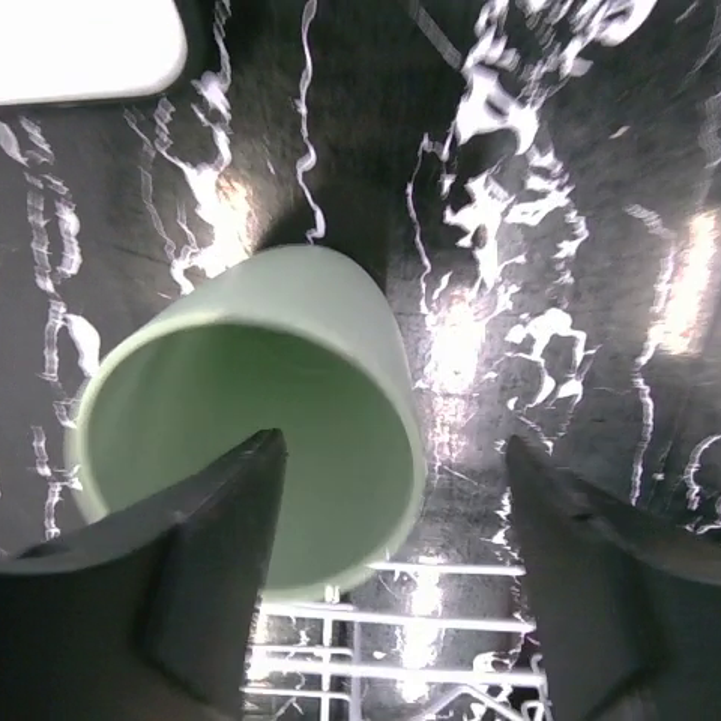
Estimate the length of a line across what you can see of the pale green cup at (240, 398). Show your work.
Actual size ≈ 6.9 cm
Opposite edges: (119, 345), (424, 480)
Size in the image = sqrt((424 - 119)^2 + (480 - 345)^2) = 334 px
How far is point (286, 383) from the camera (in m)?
0.223
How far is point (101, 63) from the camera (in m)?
0.156
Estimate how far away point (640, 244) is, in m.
0.214
